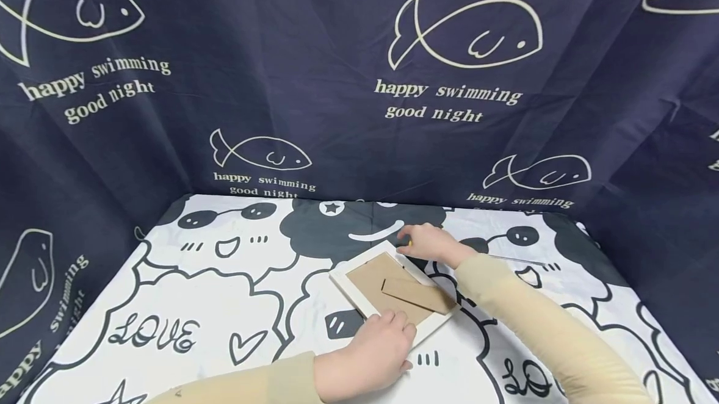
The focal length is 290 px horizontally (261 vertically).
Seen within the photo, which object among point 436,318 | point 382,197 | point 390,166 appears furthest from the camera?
point 382,197

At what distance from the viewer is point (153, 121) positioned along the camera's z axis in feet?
1.969

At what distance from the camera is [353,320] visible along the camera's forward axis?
0.495 m

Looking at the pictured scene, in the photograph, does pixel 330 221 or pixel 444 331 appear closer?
pixel 444 331

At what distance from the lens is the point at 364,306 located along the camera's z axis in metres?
0.504

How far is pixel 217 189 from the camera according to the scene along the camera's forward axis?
0.738 meters

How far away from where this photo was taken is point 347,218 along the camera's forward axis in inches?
26.68

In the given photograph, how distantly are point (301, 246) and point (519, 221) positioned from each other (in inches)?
20.68

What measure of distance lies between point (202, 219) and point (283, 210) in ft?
0.606

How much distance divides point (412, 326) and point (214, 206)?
53.5 centimetres

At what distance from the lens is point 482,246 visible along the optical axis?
65.2 cm

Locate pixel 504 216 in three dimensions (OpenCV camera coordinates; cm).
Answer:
(35.9, 4.1, 72.1)

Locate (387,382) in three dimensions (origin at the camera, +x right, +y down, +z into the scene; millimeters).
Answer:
(34, 245, 350)

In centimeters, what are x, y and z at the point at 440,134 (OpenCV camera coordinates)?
(16.4, -15.2, 58.7)

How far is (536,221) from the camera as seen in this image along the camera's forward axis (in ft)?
2.339

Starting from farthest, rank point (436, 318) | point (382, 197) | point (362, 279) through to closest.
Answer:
1. point (382, 197)
2. point (362, 279)
3. point (436, 318)

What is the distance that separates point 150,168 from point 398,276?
589 mm

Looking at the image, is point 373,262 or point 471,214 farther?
point 471,214

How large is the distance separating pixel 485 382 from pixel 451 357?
0.056 m

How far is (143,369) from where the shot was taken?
0.413 meters

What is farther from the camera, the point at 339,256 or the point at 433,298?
the point at 339,256

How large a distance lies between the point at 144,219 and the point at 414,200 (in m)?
0.637

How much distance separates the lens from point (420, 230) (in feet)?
1.720
